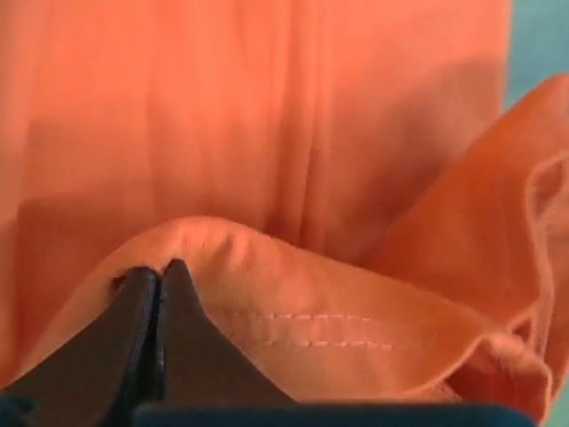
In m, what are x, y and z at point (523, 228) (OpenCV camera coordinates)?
(0.069, 0.004, 0.214)

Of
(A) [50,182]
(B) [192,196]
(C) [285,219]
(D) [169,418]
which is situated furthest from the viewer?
(C) [285,219]

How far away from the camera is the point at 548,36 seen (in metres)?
0.30

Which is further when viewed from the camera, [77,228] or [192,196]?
[192,196]

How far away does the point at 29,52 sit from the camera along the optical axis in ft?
0.55

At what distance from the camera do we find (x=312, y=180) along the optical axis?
235 mm

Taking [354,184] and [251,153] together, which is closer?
[251,153]

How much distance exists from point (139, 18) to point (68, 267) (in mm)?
72

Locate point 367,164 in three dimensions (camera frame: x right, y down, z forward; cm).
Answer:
(2.8, -1.7, 25.1)

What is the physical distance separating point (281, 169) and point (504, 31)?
0.369ft

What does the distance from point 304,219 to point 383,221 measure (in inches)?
1.49

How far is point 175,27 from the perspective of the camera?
191mm

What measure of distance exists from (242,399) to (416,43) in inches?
7.72

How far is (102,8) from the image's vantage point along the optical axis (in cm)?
17.7

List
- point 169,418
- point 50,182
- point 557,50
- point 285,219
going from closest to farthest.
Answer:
point 169,418, point 50,182, point 285,219, point 557,50

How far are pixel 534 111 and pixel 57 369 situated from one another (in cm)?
17.8

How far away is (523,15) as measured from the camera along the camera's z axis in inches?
11.21

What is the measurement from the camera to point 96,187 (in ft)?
0.62

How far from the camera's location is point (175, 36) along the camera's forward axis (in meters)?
0.19

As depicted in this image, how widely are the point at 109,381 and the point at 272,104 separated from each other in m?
0.15

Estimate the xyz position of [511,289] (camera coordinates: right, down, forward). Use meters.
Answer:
(0.066, 0.022, 0.216)

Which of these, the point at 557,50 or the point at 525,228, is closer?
the point at 525,228

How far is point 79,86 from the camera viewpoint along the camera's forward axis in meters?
0.18
